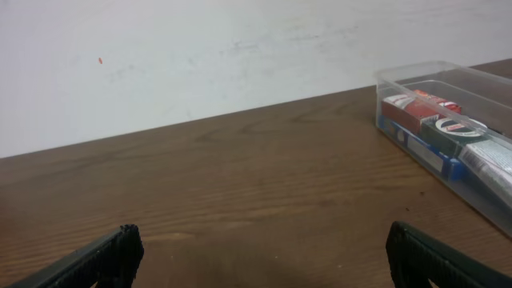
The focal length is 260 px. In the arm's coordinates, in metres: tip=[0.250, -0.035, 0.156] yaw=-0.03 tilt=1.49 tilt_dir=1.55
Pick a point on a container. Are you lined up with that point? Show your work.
Container: at (427, 116)
Going straight down, the gripper lands: below the picture
Offset right in the picture ≈ 0.230 m
Offset up in the picture ≈ 0.273 m
Picture right, in the arm's axes = (cos(yaw), sin(yaw)) = (cos(-0.03), sin(-0.03)) = (1.000, -0.030)
Picture up, in the arm's axes = (-sin(yaw), cos(yaw)) = (0.030, 1.000)
Move = offset right · picture right + offset up · picture up = 0.230 · (1.000, -0.030) + 0.273 · (0.030, 1.000) = (0.238, 0.266) m
Target = tip + move = (0.250, -0.035) + (0.238, 0.266) = (0.488, 0.231) m
Length of the move = √(0.238² + 0.266²) = 0.357 m
Lined up (within 0.02 m)? 0.357 ≥ 0.02, so no
